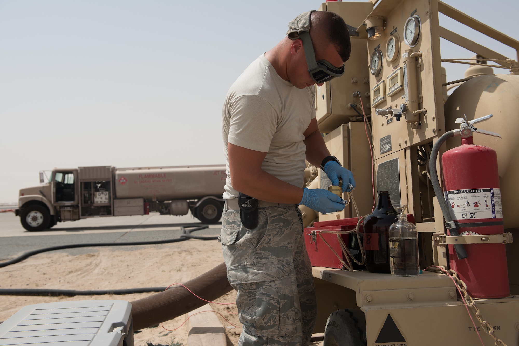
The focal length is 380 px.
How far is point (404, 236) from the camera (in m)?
1.912
